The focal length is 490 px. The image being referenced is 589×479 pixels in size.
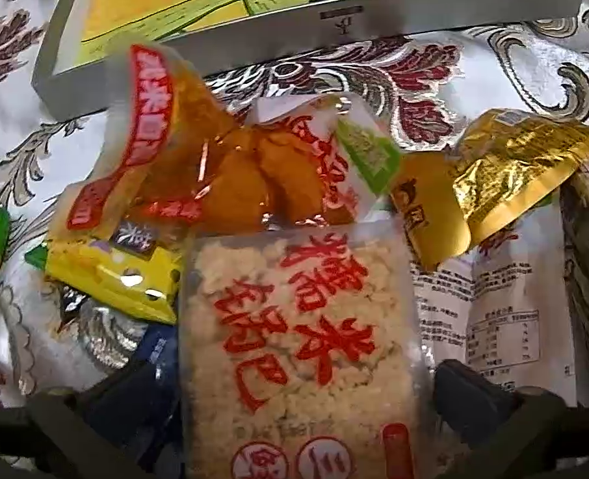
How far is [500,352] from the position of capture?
0.16 m

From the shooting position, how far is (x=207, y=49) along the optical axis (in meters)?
0.25

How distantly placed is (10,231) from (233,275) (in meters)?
0.14

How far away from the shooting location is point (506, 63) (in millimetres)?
236

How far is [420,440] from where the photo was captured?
0.13 m

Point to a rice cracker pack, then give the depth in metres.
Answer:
(298, 350), 0.146 metres

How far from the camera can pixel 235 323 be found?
0.15 metres

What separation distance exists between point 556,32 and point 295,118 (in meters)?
0.25

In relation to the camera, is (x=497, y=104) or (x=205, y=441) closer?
(x=205, y=441)

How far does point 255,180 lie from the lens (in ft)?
0.57

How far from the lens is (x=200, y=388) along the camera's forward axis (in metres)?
0.14

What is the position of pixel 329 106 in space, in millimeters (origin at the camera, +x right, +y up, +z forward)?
(14, 54, 193)

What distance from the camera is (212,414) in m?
0.14

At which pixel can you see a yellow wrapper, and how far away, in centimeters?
(116, 269), 16.1 centimeters

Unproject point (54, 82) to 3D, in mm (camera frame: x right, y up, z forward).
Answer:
(-144, 95, 254)

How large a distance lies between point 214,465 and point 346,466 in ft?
0.12

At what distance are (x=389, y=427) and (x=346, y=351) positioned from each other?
2.8cm

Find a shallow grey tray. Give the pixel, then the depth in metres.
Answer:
[454,22], 0.257 metres

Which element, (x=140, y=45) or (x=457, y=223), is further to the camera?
(x=457, y=223)

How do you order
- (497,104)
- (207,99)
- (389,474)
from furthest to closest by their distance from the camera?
1. (497,104)
2. (207,99)
3. (389,474)
